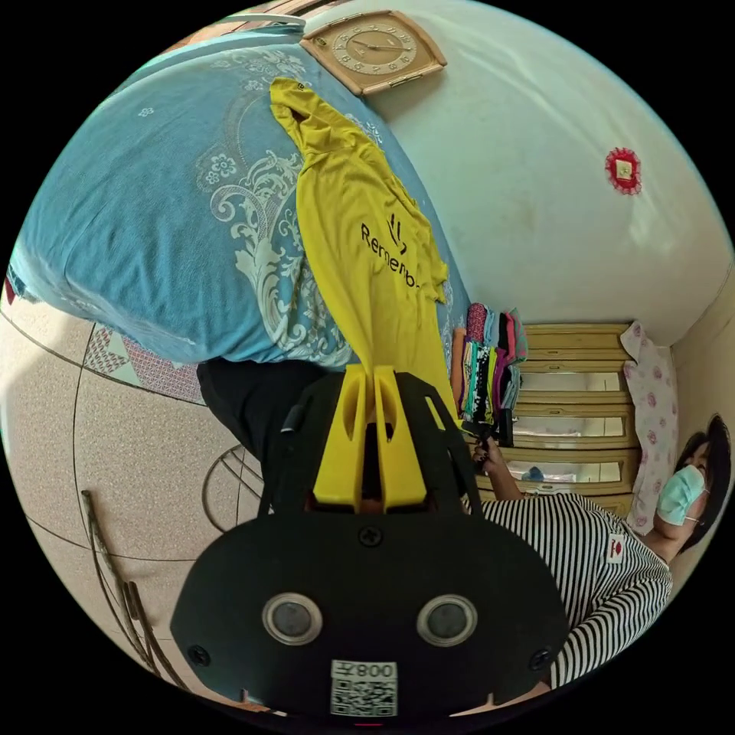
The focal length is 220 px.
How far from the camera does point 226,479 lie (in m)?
0.798

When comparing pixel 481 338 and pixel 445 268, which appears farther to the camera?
pixel 481 338

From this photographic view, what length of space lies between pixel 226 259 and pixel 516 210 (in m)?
1.586

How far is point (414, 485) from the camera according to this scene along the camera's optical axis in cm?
6.4

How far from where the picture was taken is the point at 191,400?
0.688 metres

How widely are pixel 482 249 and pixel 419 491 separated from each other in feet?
5.968

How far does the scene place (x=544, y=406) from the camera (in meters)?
1.795

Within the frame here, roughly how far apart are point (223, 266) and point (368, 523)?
0.325 m

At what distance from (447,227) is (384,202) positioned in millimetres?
909

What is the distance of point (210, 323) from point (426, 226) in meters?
1.051

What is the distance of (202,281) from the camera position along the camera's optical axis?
21.0 cm

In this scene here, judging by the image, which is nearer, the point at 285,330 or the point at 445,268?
the point at 285,330

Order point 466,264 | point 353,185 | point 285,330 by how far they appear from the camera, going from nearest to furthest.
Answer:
point 285,330 < point 353,185 < point 466,264

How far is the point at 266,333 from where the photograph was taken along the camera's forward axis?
0.985 feet

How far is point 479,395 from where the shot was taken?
114.5 cm

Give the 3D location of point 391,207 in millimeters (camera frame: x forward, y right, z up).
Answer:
(657, 82, 613)

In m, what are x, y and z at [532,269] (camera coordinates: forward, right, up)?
(1.347, 1.338, 0.853)

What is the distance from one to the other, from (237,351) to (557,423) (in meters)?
2.618

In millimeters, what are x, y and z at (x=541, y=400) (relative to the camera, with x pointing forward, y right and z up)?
(1830, 1809, -272)

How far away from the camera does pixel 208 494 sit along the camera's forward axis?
0.716 meters

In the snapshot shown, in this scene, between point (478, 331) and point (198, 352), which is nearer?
point (198, 352)

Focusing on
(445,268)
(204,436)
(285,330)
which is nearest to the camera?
(285,330)

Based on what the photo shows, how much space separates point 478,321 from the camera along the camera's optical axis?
1.714 meters
